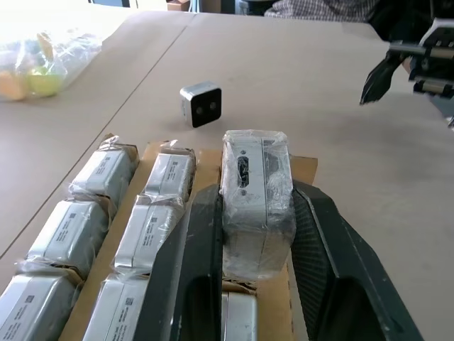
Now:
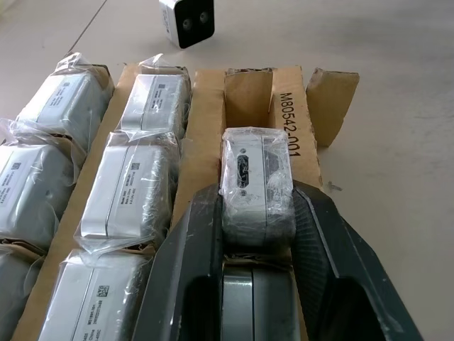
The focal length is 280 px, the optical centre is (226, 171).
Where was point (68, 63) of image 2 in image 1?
[110, 143]
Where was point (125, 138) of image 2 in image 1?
[148, 199]
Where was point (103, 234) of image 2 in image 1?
[130, 265]
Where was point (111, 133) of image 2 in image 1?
[138, 196]
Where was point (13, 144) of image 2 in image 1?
[70, 200]
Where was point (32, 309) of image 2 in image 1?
[76, 316]
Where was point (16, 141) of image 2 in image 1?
[72, 198]
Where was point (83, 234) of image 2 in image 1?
[116, 264]
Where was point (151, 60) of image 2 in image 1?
[169, 144]
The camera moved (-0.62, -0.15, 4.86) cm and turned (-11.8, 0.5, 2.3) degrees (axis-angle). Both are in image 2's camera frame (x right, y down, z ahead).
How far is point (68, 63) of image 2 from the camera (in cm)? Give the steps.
In image 1: (110, 143)
Lens distortion: small
Corrected for the turn = (110, 143) rotated by (11.8, -0.5, -2.3) degrees = (100, 88)
Disparity in x = 100 - 68 = 32 px
Pixels from centre = 100 - 226 = -126 px
Depth = (focal length · move right - pixels from centre · move ahead) / disparity = (280 · (-0.62) - (-126) · 4.86) / 32 = (-173.6 - (-612.36)) / 32 = 438.76 / 32 = 13.7 cm
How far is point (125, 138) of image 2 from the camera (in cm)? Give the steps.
In image 1: (148, 199)
Lens distortion: small
Corrected for the turn = (148, 199) rotated by (11.8, -0.5, -2.3) degrees = (145, 144)
Disparity in x = 145 - 125 = 20 px
Pixels from centre = 145 - 226 = -81 px
Depth = (focal length · move right - pixels from centre · move ahead) / disparity = (280 · (-0.62) - (-81) · 4.86) / 20 = (-173.6 - (-393.66)) / 20 = 220.06 / 20 = 11.0 cm
